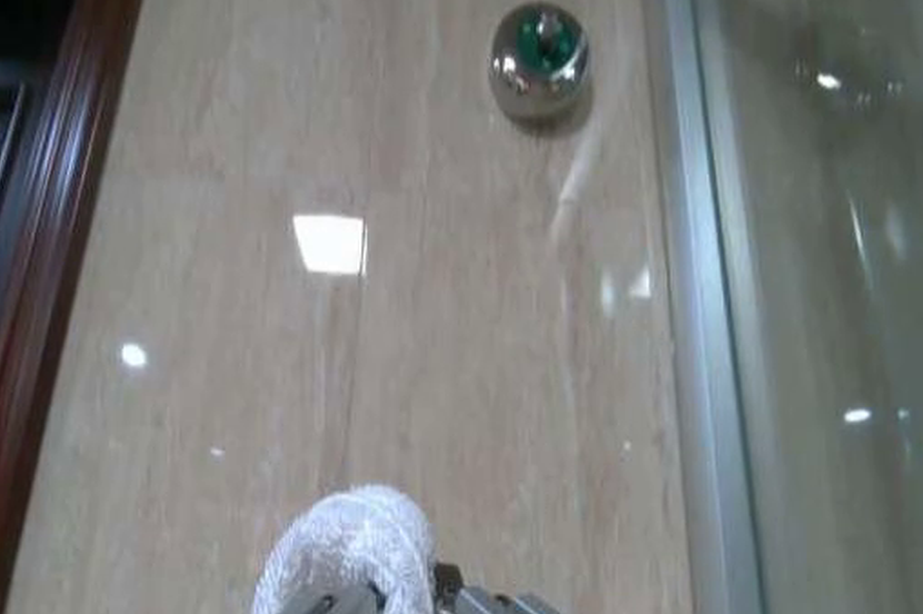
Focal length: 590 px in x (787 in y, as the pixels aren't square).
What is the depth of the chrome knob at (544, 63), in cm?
50.6
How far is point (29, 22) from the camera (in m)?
0.68
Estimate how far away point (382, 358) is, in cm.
46.5
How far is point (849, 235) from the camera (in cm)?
46.0
